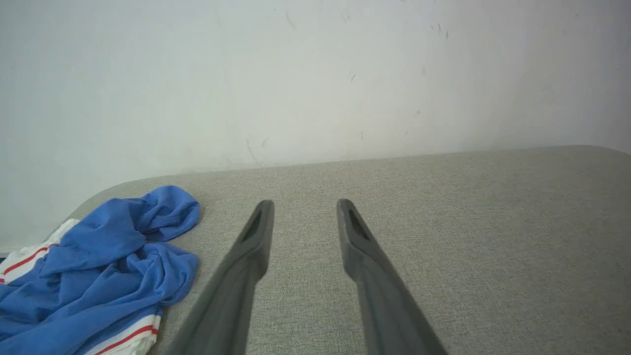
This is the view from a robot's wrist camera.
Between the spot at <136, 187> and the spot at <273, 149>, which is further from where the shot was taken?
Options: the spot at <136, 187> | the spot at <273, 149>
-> the spot at <273, 149>
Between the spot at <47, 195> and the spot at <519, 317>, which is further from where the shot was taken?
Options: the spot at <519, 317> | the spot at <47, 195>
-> the spot at <47, 195>
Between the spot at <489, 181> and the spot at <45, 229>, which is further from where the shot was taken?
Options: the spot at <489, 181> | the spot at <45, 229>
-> the spot at <45, 229>
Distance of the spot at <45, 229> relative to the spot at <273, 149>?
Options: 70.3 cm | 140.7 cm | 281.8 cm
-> 70.3 cm
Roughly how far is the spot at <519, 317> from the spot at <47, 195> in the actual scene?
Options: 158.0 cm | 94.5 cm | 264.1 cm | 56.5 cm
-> 94.5 cm
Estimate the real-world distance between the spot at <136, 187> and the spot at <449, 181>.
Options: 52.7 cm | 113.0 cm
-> 52.7 cm
